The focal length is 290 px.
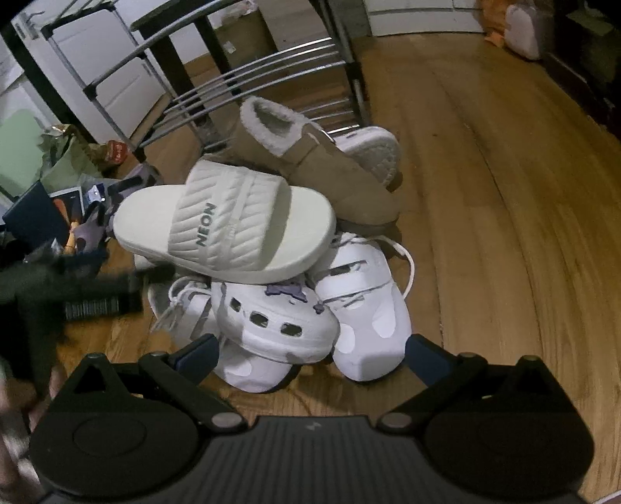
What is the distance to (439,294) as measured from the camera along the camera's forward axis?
1.053 feet

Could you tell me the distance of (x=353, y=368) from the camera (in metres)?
0.28

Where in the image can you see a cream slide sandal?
[225,229]

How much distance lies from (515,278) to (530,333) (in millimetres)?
72

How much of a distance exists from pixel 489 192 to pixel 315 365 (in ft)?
1.15

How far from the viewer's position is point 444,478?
3.7 centimetres

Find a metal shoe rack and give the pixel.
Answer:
[271, 78]

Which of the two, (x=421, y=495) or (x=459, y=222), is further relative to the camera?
(x=459, y=222)

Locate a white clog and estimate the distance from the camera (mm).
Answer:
(271,321), 253 mm

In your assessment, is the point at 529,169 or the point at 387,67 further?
the point at 387,67

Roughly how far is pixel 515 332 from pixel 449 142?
1.170 feet

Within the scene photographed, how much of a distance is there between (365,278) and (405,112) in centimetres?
45.1

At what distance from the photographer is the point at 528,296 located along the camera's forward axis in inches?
10.75

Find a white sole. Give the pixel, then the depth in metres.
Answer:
(372,151), 0.378 metres

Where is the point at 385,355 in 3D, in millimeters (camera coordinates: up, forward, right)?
(-90, 274, 73)

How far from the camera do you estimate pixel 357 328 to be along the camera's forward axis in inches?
11.48

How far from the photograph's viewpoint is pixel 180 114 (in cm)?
49.8

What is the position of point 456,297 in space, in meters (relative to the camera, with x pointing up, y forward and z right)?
(-0.038, 0.311, 0.170)

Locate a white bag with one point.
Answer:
(523,30)

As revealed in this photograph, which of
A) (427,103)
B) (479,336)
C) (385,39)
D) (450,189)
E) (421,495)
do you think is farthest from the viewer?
(385,39)

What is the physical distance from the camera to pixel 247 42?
100.2cm

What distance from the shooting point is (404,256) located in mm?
364

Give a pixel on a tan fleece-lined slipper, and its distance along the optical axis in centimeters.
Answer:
(310, 163), 29.5 centimeters
